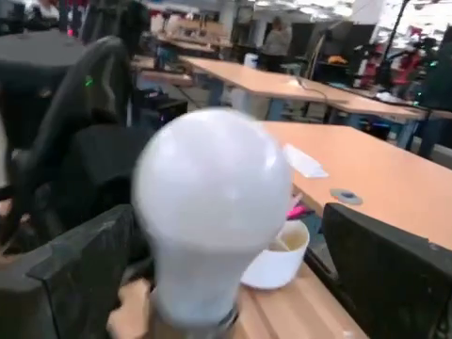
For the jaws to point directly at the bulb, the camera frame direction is up.
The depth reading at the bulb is 101 mm.
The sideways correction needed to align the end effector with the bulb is 6 mm to the left.
